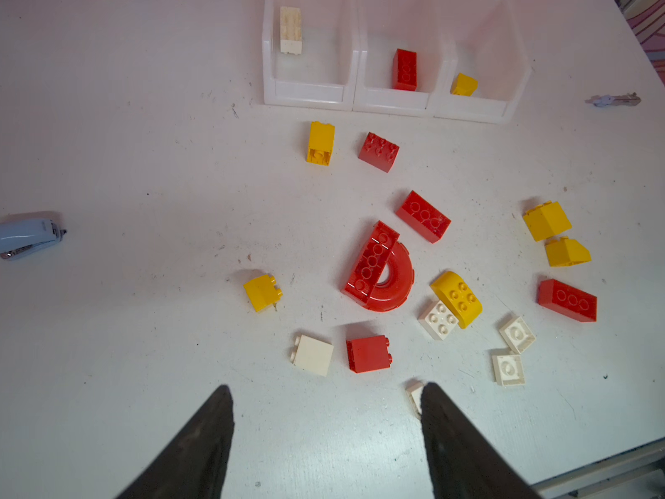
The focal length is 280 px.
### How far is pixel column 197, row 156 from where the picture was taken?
The camera is 35.9 cm from pixel column 197, row 156.

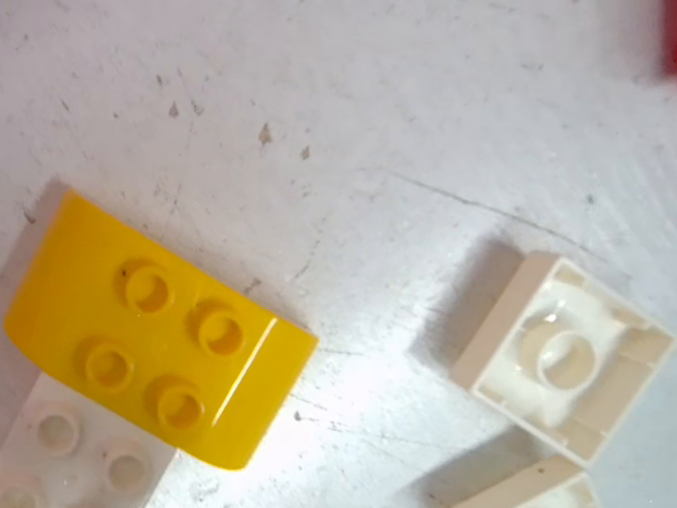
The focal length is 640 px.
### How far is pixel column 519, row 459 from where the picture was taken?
The camera is 16.9 cm from pixel column 519, row 459.

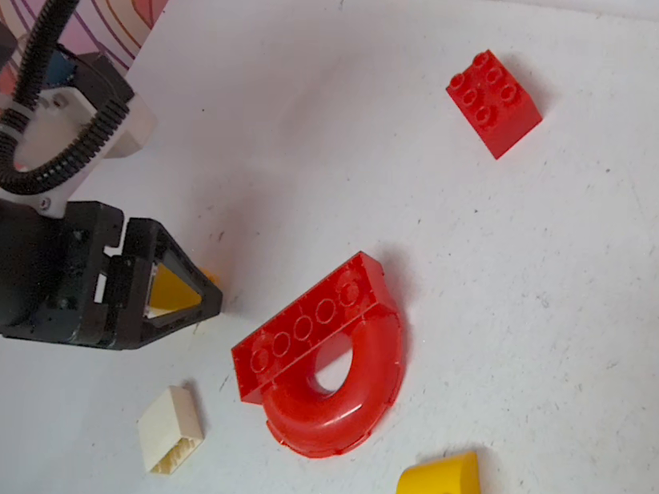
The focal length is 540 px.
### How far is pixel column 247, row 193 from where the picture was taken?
The camera is 43.8 cm from pixel column 247, row 193.

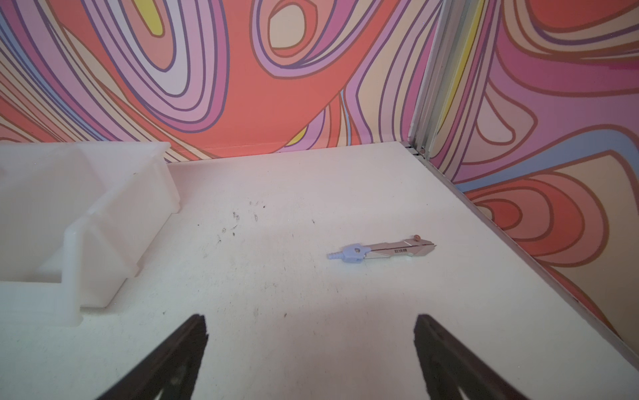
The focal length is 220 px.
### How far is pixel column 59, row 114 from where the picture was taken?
The camera is 37.1 cm from pixel column 59, row 114.

